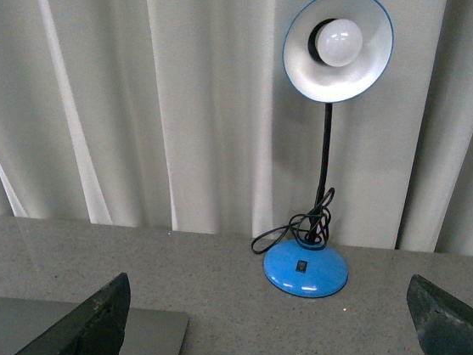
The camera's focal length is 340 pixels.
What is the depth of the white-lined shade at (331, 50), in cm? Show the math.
Physical span ~ 11.4 cm
Edges: (284, 50), (391, 50)
Span in pixels = 391 - 284 = 107 px
Depth = focal length * physical span / span in pixels = 340 * 11.4 / 107 = 36.2 cm
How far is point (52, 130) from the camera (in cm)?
63.2
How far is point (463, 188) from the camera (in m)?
0.57
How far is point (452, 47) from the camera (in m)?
0.47
